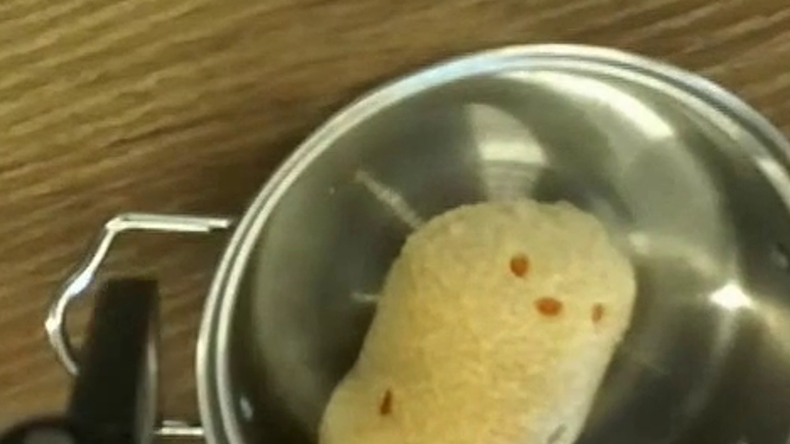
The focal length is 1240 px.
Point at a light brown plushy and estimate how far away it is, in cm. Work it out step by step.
Position in the image: (453, 419)
Opposite edges: (373, 321), (583, 419)
Apparent size = √((583 - 373)² + (419 - 321)²) = 232 px
Real size ≈ 3.6 cm
Distance from the camera = focal length × real size / apparent size = 1240 × 3.6 / 232 = 19.2 cm
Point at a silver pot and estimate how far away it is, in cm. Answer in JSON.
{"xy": [573, 124], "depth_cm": 19.9}
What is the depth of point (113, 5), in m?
0.210
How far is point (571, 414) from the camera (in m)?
0.193
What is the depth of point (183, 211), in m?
0.221
